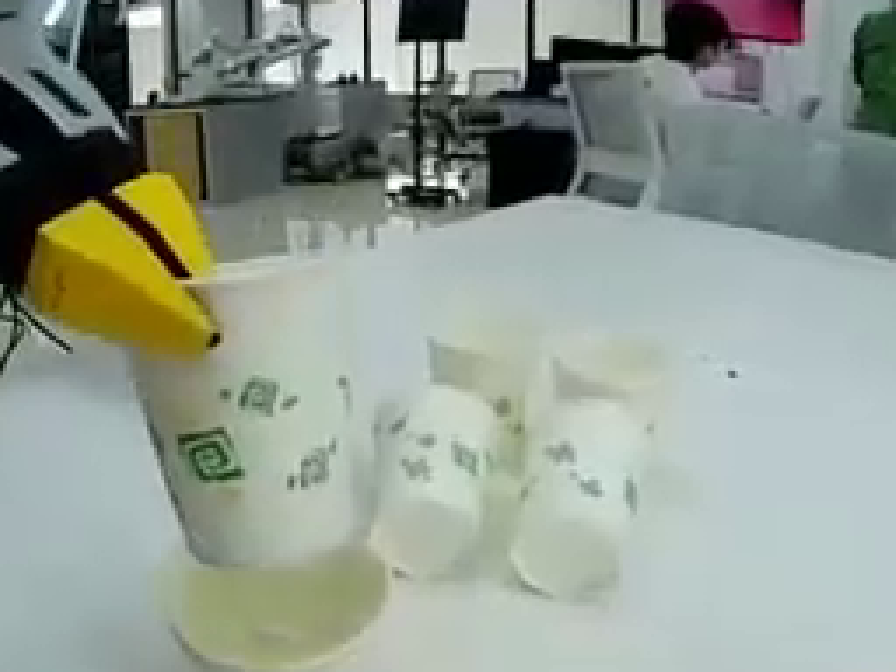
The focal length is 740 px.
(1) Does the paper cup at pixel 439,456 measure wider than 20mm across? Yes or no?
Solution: Yes.
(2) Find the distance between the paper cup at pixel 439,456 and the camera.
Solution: About 36.3cm.
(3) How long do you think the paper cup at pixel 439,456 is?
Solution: About 10.1cm.
